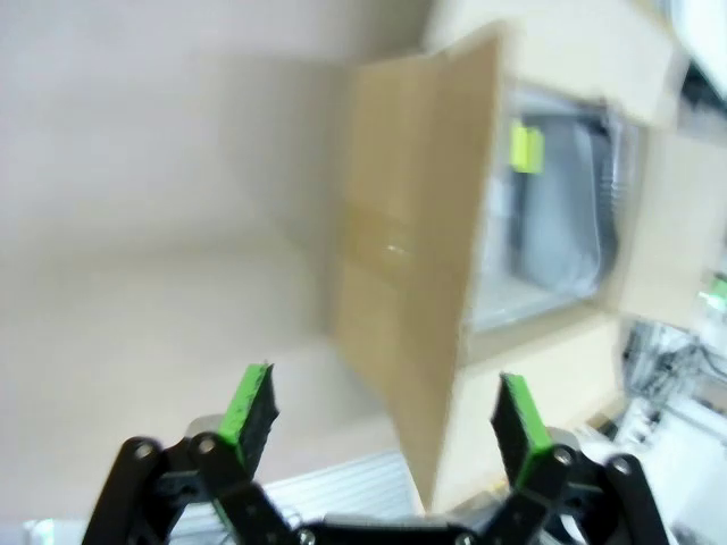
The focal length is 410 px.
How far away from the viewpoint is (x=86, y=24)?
0.200m

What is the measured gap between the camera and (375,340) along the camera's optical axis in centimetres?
32.5

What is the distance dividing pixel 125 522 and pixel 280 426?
0.352m

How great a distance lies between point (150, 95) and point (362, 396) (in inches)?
14.28

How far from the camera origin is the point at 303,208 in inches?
13.26

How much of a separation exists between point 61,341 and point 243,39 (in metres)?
0.274

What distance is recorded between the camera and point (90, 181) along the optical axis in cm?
24.4

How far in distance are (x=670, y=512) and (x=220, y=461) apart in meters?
2.019

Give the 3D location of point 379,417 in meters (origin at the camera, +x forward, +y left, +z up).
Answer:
(0.474, -0.019, -0.166)

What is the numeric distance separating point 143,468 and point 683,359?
241.7cm

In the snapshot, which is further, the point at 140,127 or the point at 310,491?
the point at 310,491

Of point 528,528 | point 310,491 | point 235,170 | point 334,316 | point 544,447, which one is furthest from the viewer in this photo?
point 310,491

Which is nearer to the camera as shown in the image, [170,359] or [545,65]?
[545,65]

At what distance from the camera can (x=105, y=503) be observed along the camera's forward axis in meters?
0.070

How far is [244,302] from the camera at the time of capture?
1.113ft

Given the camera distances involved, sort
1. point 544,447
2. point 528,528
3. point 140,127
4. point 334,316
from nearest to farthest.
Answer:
1. point 528,528
2. point 544,447
3. point 140,127
4. point 334,316

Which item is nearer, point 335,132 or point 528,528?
point 528,528

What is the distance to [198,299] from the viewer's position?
1.040ft

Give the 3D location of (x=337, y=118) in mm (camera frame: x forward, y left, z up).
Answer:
(322, 21, 131)

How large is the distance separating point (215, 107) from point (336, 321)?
0.220 meters

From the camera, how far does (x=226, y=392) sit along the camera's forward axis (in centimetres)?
35.8

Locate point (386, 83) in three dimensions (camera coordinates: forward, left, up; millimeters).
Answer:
(276, -17, 141)

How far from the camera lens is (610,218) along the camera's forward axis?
1.287 feet
